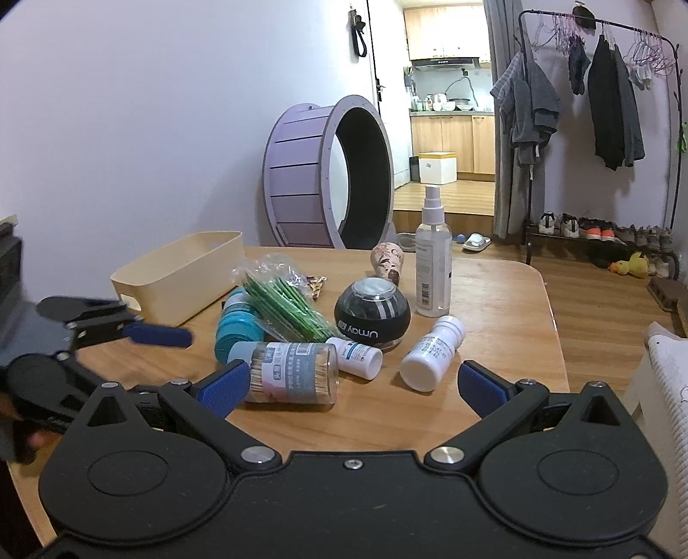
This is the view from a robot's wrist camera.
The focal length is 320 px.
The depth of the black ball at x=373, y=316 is 276 millimeters.
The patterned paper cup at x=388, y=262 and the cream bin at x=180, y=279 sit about 265 millimeters from each other.
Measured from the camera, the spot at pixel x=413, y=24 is 2890 millimeters away.
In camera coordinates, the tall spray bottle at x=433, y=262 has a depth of 312 millimeters.
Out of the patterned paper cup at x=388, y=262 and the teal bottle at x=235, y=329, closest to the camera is the teal bottle.
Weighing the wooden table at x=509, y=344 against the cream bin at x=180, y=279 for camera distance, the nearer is the wooden table.
